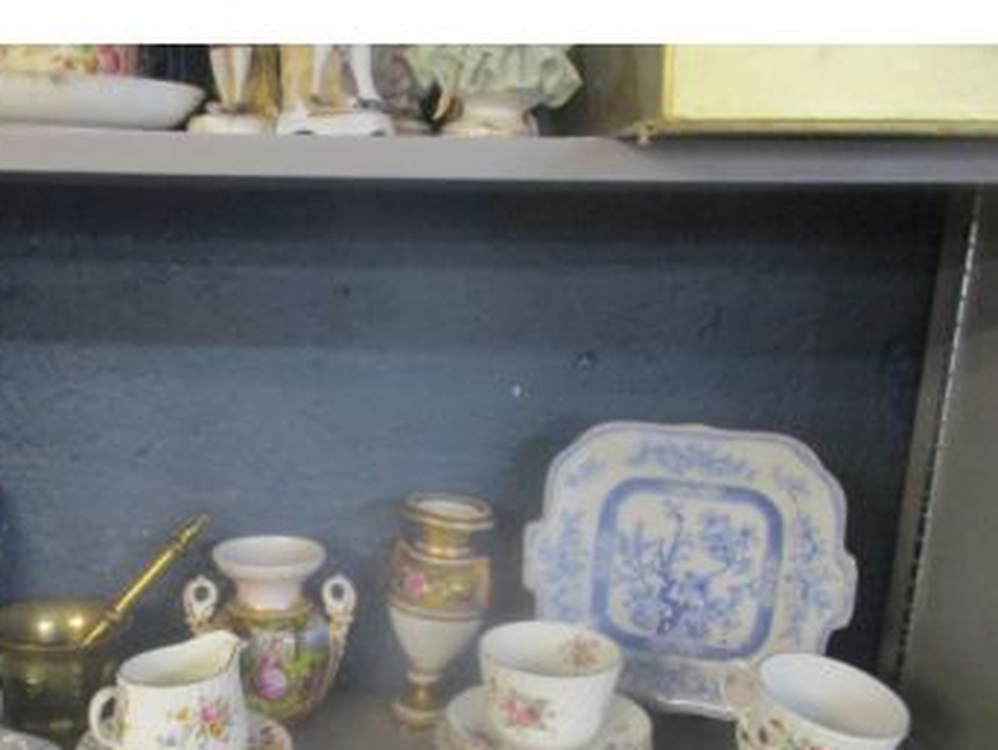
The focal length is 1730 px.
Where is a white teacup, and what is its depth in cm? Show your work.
Location: (818, 710)
Edge pixels: (725, 687), (906, 733)
Apparent size = sqrt((906 - 725)**2 + (733 - 687)**2) = 187 px
Actual size ~ 11.7 cm
Distance = focal length * actual size / apparent size = 1730 * 11.7 / 187 = 108.2 cm
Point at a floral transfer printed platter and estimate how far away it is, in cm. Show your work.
Location: (693, 553)
Edge pixels: (526, 529), (856, 576)
Apparent size = sqrt((856 - 526)**2 + (576 - 529)**2) = 333 px
Actual size ~ 22.7 cm
Distance = focal length * actual size / apparent size = 1730 * 22.7 / 333 = 117.9 cm
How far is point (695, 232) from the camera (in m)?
1.168
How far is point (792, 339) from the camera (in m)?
1.192
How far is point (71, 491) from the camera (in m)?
1.215
